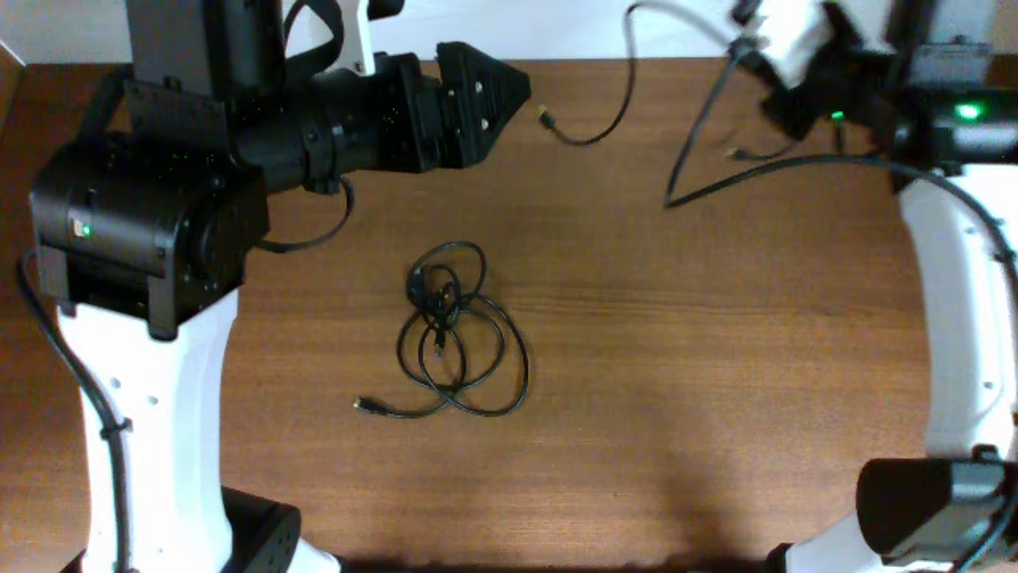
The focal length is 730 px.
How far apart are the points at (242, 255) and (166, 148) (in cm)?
6.2
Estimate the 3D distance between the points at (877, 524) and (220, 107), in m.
0.470
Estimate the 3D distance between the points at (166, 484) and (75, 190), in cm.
14.7
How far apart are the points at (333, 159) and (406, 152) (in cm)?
4.2
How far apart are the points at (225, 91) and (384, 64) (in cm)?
9.9
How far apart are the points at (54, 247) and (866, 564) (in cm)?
55.5
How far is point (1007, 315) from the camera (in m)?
0.427
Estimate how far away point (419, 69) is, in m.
0.396
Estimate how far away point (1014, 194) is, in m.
0.446
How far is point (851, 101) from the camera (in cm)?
56.1
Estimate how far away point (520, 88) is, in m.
0.454
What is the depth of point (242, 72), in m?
0.335
